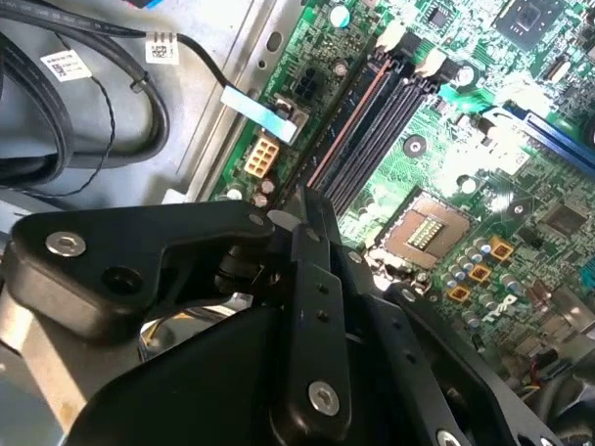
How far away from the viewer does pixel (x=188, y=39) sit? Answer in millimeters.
170
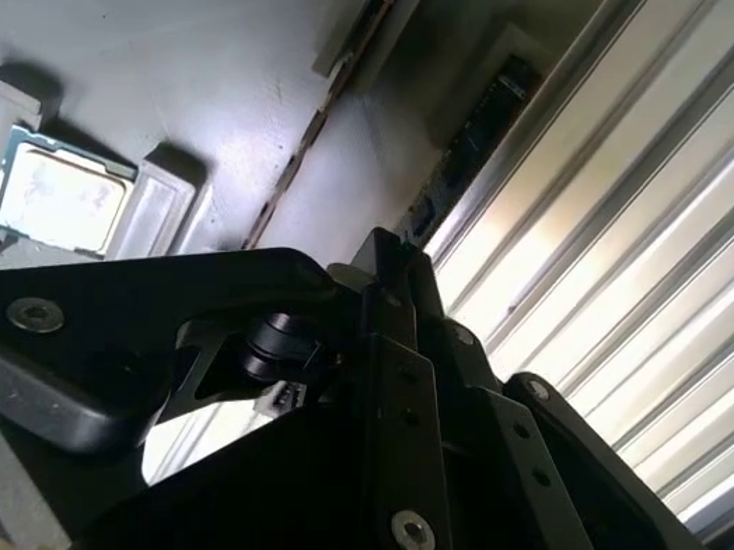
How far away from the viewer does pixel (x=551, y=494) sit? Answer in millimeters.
76
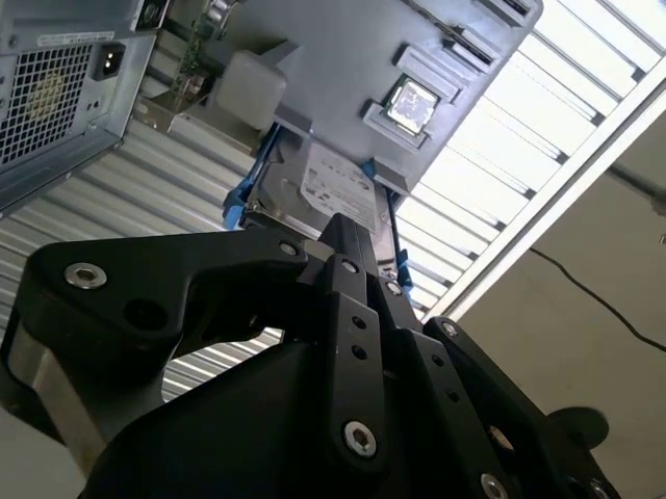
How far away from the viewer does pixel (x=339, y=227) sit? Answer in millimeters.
153
